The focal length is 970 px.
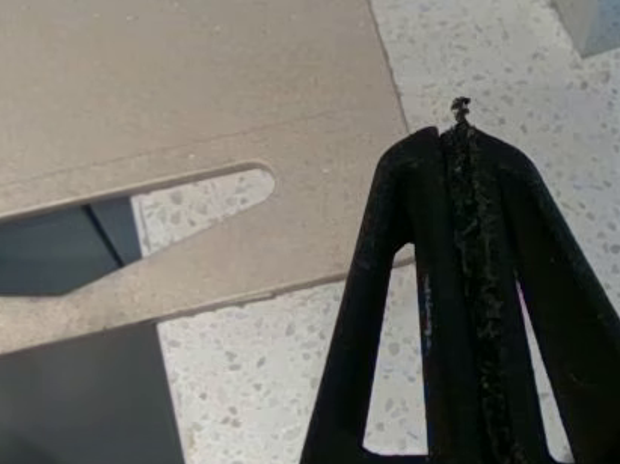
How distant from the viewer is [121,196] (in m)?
0.329

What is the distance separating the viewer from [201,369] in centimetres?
30.4

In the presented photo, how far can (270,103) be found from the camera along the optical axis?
13.33 inches

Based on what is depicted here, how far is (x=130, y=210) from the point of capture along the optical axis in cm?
33.3

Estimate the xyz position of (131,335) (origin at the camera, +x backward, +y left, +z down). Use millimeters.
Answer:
(-317, 57, 33)

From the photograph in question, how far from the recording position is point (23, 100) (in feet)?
1.124

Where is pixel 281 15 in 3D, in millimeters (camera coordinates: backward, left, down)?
(-355, 10, -79)

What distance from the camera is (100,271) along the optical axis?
0.331 meters

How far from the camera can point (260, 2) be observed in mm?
358

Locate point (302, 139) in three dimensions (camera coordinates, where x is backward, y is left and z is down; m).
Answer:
(-0.332, 0.002, -0.032)

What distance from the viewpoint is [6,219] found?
32.5cm

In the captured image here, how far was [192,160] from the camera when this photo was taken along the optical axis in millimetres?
331
